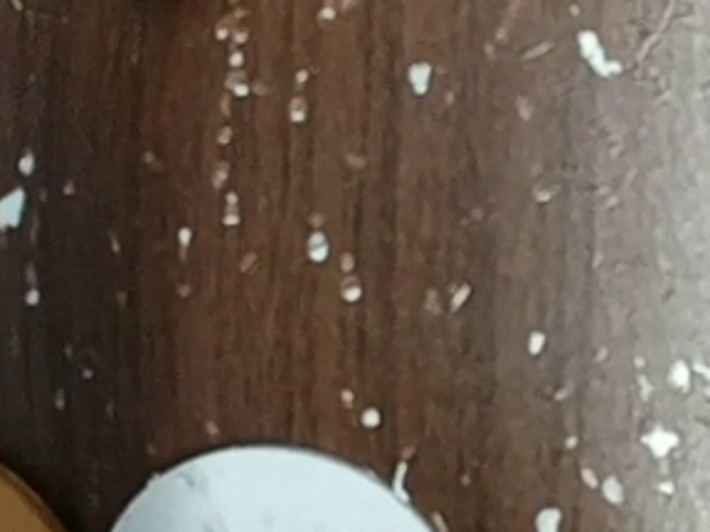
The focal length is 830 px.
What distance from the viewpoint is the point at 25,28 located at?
0.102 metres

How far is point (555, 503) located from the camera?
9.4cm

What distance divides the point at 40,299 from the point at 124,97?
2.7 centimetres

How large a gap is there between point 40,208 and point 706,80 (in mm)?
84

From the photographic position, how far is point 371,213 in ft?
0.318

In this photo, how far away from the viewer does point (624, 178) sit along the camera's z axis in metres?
0.094

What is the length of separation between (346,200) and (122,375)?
0.035m

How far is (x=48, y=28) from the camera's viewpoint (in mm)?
102

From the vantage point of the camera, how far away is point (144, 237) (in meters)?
0.100

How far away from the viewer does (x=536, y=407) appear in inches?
3.73

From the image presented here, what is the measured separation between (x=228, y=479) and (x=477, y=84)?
5.5 centimetres

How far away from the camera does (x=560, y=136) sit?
95 millimetres

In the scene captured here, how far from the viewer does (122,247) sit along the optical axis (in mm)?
100

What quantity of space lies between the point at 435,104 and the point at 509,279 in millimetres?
22

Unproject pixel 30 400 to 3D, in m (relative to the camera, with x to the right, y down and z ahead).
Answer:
(-0.042, 0.017, 0.101)

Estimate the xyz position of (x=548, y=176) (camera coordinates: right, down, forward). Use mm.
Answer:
(22, -11, 95)

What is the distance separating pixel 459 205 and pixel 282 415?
0.032 metres

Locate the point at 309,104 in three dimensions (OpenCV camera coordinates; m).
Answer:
(-0.006, -0.019, 0.098)
